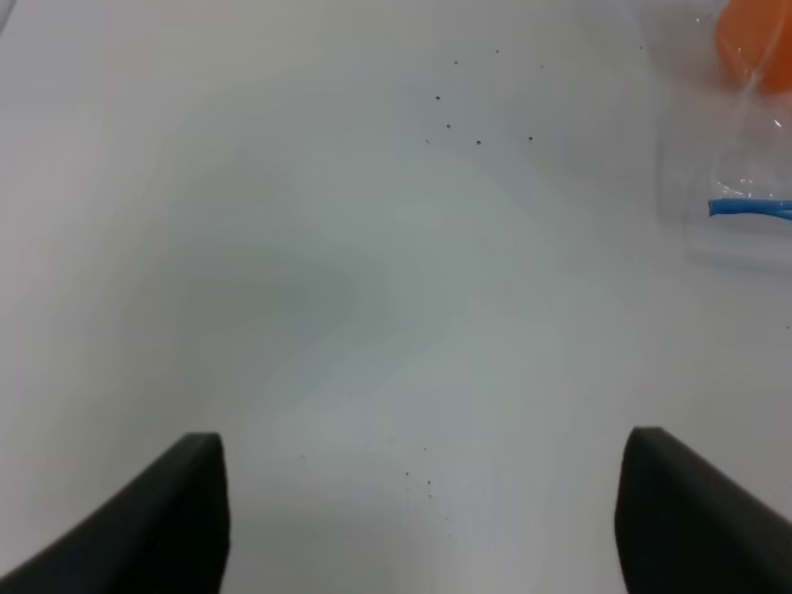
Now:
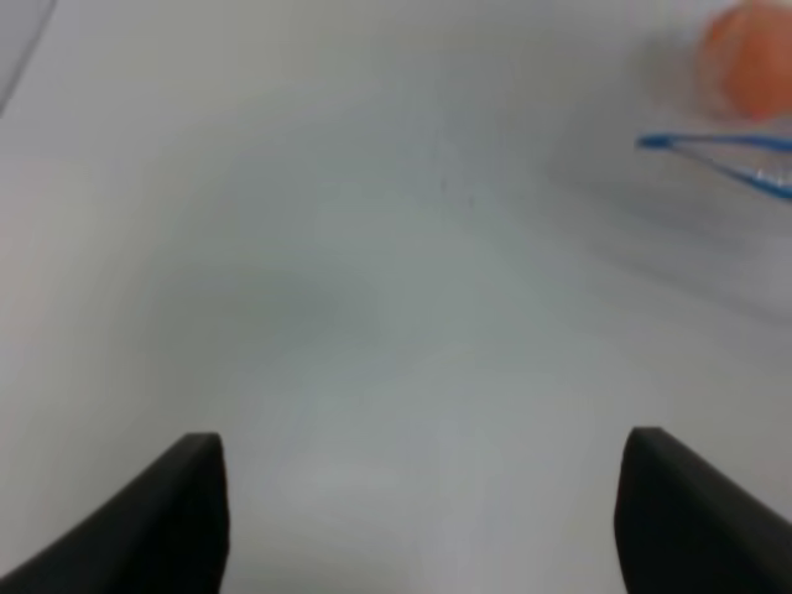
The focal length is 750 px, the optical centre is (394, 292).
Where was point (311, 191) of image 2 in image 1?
[308, 148]
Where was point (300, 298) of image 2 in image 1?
[299, 259]
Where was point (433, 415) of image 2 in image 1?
[438, 375]
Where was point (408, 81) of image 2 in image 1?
[408, 33]
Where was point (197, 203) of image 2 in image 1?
[191, 163]
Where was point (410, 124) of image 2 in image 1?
[410, 77]
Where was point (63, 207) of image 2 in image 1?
[54, 169]
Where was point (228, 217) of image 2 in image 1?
[223, 176]
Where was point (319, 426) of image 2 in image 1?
[321, 388]
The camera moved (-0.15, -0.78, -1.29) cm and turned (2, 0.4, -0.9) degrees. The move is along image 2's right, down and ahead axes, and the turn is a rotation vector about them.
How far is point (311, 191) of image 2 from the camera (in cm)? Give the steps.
Same point in image 1: (308, 148)
Lens distortion: small
With the camera's turn undone = (308, 148) rotated by (-2, -0.4, 0.9) degrees = (305, 174)
Parallax in y = 174 - 191 = -17 px
Pixels from centre = 174 - 292 = -118 px
Depth = (focal length * move down - pixels from centre * move ahead) / parallax = (750 * (-0.78) - (-118) * (-1.29)) / (-17) = (-585 - 152.22) / (-17) = -737.22 / (-17) = 43.4 cm
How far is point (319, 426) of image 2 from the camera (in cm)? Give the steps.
Same point in image 1: (321, 388)
Lens distortion: small
With the camera's turn undone = (321, 388) rotated by (-2, -0.4, 0.9) degrees = (314, 414)
Parallax in y = 414 - 426 = -12 px
Pixels from centre = 414 - 292 = 122 px
Depth = (focal length * move down - pixels from centre * move ahead) / parallax = (750 * (-0.78) - 122 * (-1.29)) / (-12) = (-585 - (-157.38)) / (-12) = -427.62 / (-12) = 35.6 cm
